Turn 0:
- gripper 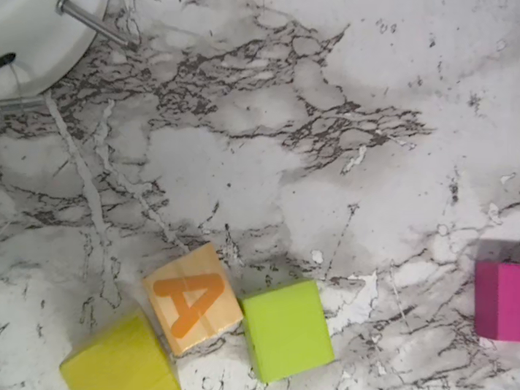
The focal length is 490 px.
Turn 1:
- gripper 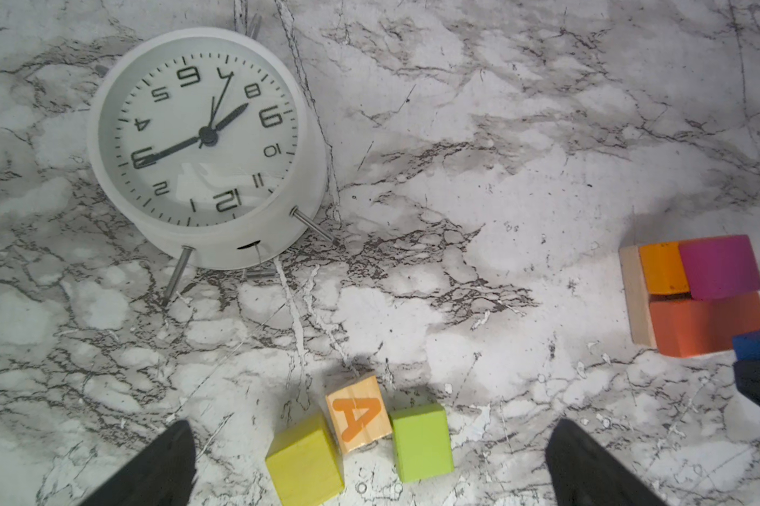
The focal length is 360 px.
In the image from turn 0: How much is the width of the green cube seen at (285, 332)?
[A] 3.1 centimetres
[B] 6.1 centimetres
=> [A]
